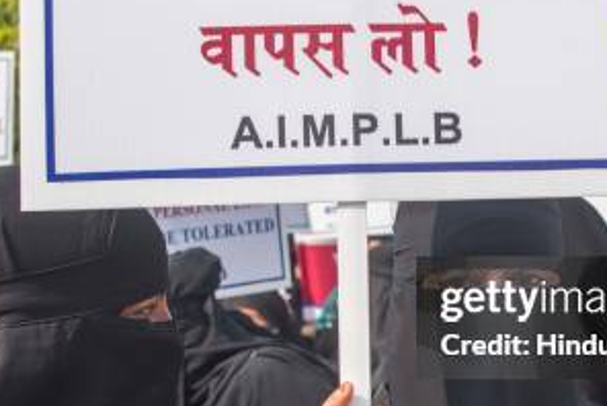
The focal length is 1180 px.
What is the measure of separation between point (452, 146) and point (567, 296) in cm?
33

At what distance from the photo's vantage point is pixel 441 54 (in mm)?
1506

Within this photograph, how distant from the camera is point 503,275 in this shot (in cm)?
170

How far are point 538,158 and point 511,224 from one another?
0.45m

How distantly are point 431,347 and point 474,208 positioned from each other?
0.38 metres

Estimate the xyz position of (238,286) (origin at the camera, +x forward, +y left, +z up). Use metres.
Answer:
(4.59, 0.25, -0.32)

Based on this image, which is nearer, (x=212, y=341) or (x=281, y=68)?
(x=281, y=68)

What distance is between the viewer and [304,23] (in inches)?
59.3

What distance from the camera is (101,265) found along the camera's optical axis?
1957mm

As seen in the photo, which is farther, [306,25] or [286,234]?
[286,234]

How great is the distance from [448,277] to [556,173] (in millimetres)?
261

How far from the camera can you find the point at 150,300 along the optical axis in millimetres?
2043

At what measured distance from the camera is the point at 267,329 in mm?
4844

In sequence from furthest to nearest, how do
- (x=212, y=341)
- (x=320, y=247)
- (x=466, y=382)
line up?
(x=320, y=247)
(x=212, y=341)
(x=466, y=382)

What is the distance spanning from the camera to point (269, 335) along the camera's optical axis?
4.70m

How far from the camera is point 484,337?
1630 mm

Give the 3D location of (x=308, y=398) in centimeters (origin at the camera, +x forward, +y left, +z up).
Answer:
(328, -1, -54)

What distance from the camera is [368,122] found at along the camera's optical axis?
1.50 m

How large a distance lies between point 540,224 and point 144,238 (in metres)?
0.67

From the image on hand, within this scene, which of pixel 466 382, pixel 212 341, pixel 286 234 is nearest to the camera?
pixel 466 382

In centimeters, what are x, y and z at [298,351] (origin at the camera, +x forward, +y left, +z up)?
(360, 2, -45)

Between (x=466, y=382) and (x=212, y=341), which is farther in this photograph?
(x=212, y=341)

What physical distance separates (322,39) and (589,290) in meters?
0.54
